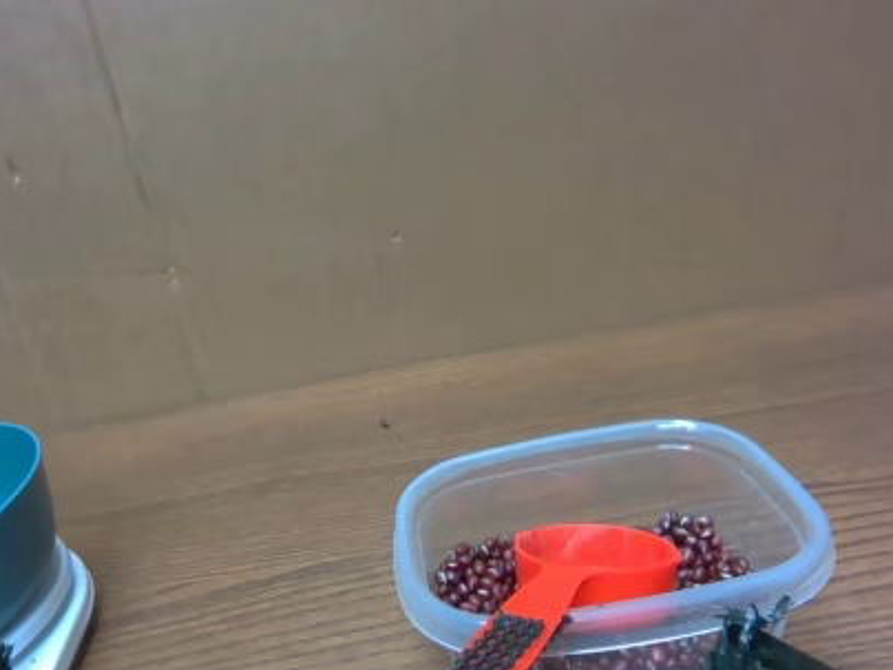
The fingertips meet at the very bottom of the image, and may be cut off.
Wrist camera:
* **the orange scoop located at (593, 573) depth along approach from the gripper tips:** 140 millimetres
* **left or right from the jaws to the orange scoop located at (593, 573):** Right
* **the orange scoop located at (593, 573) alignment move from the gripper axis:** Right: 83 millimetres and down: 97 millimetres
